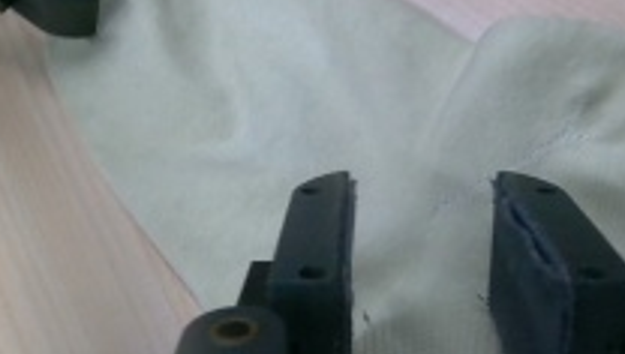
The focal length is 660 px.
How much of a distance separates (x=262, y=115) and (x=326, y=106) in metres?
0.016

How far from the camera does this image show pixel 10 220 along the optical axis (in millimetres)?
175

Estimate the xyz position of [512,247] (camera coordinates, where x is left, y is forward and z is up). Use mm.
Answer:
(-27, 85, -9)

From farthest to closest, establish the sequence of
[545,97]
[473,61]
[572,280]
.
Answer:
1. [473,61]
2. [545,97]
3. [572,280]

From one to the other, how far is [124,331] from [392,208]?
0.065 metres

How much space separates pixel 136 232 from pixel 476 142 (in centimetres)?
8.3

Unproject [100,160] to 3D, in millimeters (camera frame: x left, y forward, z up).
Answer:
(54, 172, 4)

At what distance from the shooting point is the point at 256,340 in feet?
0.217

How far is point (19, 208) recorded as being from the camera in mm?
176

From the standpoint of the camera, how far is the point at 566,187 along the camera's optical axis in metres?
0.099

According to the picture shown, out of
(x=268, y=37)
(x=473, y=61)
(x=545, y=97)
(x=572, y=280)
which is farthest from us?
(x=268, y=37)

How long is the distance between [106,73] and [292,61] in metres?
0.057

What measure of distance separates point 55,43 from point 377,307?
13.8 cm

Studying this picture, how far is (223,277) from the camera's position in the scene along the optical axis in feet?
0.436

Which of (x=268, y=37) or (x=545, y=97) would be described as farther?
(x=268, y=37)

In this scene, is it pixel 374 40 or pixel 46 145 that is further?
pixel 46 145

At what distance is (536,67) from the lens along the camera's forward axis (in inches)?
4.96

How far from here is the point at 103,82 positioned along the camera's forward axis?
18.4 centimetres

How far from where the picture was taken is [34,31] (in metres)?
0.209

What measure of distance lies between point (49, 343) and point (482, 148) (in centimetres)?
10.6

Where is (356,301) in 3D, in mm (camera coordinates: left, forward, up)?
(-8, 116, -22)

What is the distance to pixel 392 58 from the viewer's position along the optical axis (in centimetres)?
14.8

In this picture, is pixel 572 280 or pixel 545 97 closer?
pixel 572 280
